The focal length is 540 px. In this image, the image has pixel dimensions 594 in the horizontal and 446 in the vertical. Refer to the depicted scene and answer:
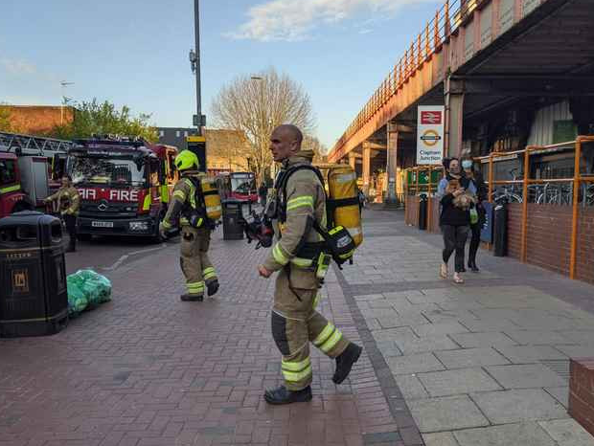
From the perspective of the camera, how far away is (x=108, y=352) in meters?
4.97

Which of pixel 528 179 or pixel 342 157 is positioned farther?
pixel 342 157

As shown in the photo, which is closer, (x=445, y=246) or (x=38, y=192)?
(x=445, y=246)

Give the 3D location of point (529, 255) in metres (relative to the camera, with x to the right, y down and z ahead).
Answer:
(3.97, 0.55, 9.13)

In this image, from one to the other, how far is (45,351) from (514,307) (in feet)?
16.1

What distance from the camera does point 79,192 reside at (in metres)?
13.9

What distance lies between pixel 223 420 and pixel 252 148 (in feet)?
137

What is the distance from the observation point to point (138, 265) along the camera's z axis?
417 inches

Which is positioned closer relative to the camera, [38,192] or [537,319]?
[537,319]

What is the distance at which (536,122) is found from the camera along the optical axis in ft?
75.8

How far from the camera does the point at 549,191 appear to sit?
9.22 meters

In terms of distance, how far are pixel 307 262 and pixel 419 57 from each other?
18.4 m

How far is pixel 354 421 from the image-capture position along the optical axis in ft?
11.3

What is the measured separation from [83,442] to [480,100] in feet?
68.8

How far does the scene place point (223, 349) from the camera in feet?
16.4

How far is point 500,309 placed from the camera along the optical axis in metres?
5.93

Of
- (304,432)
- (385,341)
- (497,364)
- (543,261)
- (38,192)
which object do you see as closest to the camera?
(304,432)

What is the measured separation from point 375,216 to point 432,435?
22.8 meters

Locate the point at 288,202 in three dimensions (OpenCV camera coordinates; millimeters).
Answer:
(-52, -134, 3502)

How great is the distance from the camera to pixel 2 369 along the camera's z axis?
4.58 meters

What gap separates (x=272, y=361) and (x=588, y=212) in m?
5.16

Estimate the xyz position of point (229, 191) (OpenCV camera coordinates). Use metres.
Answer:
(-3.88, -1.79, 31.02)

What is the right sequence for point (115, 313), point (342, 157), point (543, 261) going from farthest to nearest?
point (342, 157) → point (543, 261) → point (115, 313)
